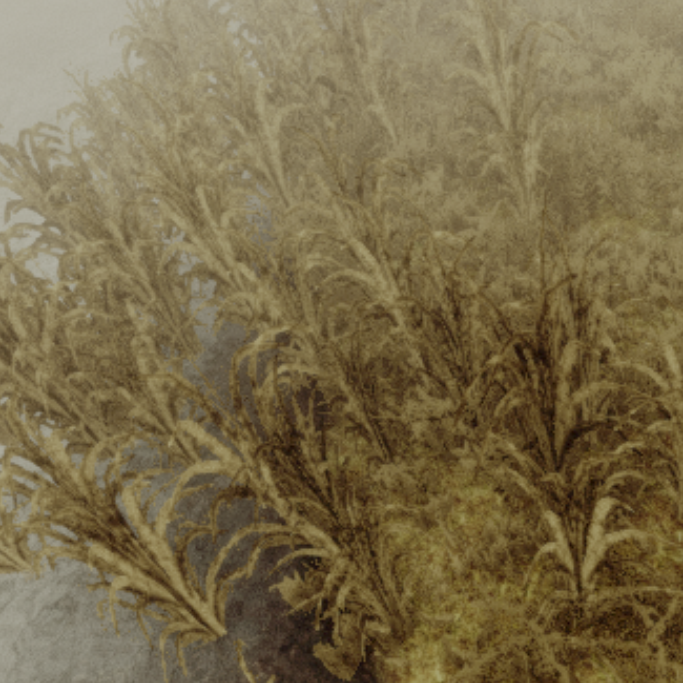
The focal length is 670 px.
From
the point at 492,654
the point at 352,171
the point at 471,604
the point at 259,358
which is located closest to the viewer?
the point at 492,654

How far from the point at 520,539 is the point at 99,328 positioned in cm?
315

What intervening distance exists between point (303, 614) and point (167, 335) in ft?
8.77

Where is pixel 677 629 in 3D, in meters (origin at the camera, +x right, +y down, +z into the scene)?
(1.56, 1.33, 3.20)

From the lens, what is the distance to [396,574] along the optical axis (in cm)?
345

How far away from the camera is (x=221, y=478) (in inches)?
196

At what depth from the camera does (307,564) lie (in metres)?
4.28

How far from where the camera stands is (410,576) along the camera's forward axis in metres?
3.47

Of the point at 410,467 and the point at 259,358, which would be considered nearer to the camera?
the point at 410,467

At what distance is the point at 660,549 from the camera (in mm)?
3715

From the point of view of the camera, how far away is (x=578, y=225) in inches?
223

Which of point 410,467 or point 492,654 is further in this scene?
point 410,467

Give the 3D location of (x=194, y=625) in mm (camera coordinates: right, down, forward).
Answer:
(-828, 1589, 3886)

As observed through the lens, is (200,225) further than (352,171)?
No

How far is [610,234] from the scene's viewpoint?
5.51 m

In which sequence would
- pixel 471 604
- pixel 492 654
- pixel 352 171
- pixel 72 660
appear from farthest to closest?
pixel 352 171, pixel 72 660, pixel 471 604, pixel 492 654

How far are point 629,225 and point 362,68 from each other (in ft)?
9.42

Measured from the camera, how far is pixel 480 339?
12.3ft

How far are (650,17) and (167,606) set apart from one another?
692 cm

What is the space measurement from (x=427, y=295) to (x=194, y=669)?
2615 mm

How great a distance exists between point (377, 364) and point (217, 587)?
5.75 ft

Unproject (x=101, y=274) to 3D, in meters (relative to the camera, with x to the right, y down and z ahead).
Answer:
(-1.84, -0.53, 5.15)

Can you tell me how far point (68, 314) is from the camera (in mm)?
4687
